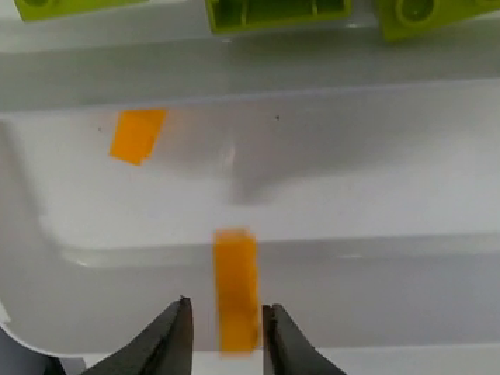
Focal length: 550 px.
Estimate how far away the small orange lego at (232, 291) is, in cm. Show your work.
Real size ≈ 1.2 cm
Endpoints: (215, 293), (259, 290)
Size in the image = √((259 − 215)² + (293 − 290)²) = 44 px
Distance = focal length × real size ÷ size in the image = 550 × 1.2 ÷ 44 = 15.0 cm
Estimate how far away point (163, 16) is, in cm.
14.4
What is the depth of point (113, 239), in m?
0.20
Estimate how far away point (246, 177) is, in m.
0.18
